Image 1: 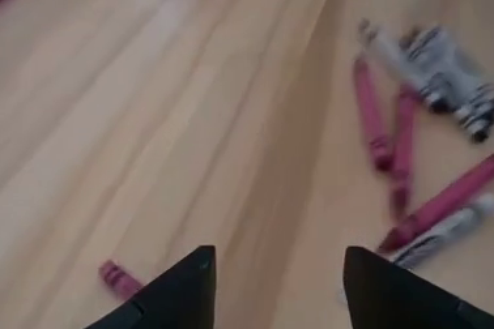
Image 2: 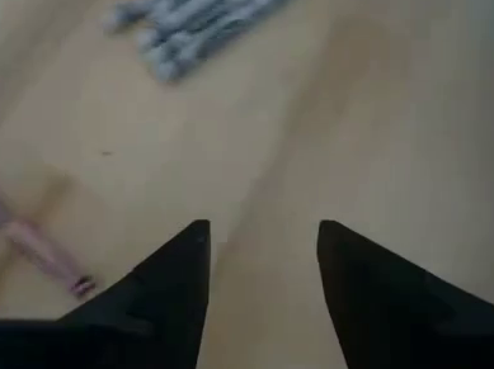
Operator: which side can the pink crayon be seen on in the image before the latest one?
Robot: right
